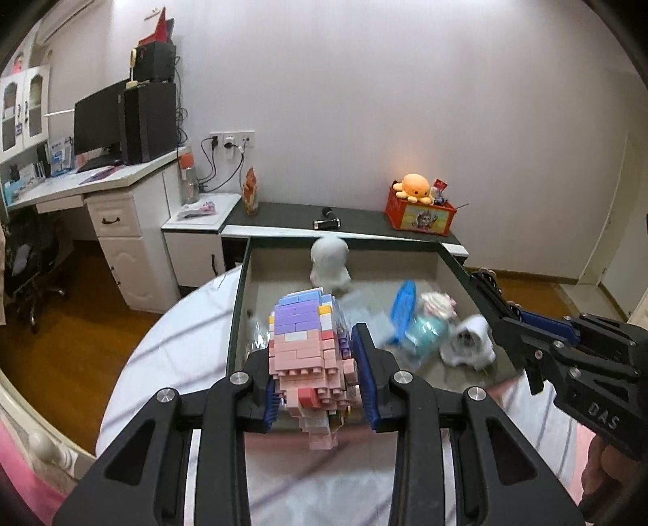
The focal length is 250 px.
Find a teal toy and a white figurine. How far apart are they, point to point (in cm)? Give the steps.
Teal toy: pixel (427, 330), depth ≈ 21.5 cm
White figurine: pixel (330, 261), depth ≈ 28.9 cm
Gap in the image plane ≈ 11.1 cm
Depth gap = 28.9 - 21.5 = 7.4 cm
Distance = sqrt(gap in the image plane^2 + depth gap^2) = sqrt(11.1^2 + 7.4^2) = 13.3 cm
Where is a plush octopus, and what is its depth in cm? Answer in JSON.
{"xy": [417, 188], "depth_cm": 106.9}
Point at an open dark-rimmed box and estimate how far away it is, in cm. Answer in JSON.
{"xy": [239, 308], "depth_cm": 22.4}
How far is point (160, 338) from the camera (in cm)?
23.1
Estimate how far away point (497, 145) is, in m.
1.076
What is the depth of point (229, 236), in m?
1.020
